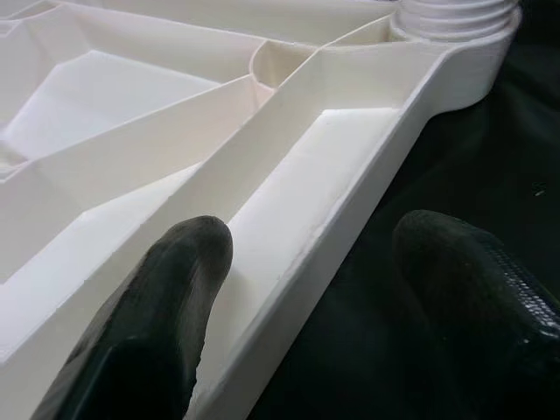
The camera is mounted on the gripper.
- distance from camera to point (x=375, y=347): 4 in
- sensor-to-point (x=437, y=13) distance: 6 in
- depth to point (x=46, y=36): 10 in
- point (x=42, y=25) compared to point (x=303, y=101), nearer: point (x=303, y=101)
